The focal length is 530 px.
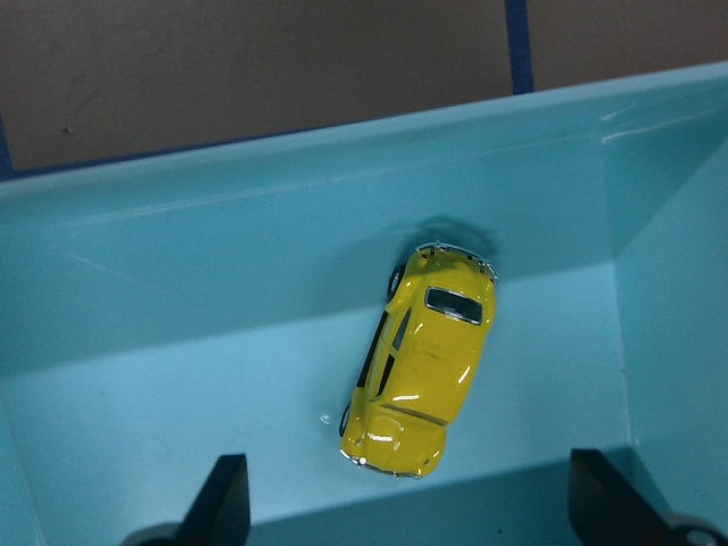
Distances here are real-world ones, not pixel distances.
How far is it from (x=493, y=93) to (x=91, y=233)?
0.191 meters

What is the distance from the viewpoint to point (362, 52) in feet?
0.780

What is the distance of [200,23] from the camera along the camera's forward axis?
232 millimetres

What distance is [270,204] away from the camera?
237mm

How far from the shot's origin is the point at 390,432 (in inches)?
8.65

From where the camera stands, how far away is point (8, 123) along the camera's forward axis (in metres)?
0.232

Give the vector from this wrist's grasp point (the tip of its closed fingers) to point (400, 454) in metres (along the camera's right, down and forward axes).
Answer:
(0.003, 0.018, 0.062)

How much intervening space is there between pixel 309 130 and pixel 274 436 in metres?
0.146

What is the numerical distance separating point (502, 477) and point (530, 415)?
35mm

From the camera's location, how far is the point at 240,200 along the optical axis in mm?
237

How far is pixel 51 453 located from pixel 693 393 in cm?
29.1

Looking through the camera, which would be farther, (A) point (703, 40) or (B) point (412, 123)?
(A) point (703, 40)

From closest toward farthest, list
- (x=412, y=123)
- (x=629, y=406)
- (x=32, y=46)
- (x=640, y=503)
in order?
(x=640, y=503)
(x=412, y=123)
(x=32, y=46)
(x=629, y=406)

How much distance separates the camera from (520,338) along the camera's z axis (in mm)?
257

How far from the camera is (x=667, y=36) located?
0.245 meters

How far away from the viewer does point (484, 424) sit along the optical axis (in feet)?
0.865

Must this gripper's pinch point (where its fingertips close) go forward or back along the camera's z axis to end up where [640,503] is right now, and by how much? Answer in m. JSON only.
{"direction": "back", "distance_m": 0.046}

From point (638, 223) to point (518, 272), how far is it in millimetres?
56

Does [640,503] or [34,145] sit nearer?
[640,503]

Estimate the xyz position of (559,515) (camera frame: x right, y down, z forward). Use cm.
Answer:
(10.0, 12.6, 27.3)

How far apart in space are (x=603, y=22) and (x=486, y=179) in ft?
0.298

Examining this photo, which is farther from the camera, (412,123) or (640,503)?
(412,123)

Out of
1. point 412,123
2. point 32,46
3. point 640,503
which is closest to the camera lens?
point 640,503

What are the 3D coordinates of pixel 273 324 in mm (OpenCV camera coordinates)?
(-43, 24, 246)

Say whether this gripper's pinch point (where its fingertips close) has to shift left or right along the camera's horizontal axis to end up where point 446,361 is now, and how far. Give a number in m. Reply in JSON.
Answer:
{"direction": "right", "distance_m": 0.020}

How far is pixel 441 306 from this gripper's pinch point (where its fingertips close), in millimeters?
69

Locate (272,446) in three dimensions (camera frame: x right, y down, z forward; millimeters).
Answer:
(-46, 84, 257)
